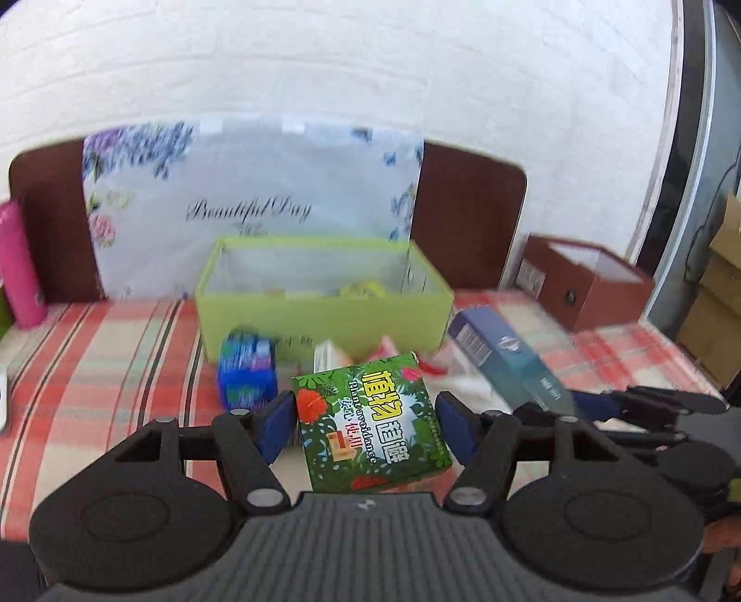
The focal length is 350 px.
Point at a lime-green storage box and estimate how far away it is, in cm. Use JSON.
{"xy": [294, 306], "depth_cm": 33.6}
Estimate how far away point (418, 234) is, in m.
0.52
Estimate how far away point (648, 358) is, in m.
0.50
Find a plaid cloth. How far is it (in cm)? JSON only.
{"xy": [91, 375], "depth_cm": 30.0}
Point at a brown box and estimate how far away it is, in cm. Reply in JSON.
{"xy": [580, 283], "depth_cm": 48.9}
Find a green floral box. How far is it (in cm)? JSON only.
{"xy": [369, 425], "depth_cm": 13.6}
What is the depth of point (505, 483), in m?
0.07
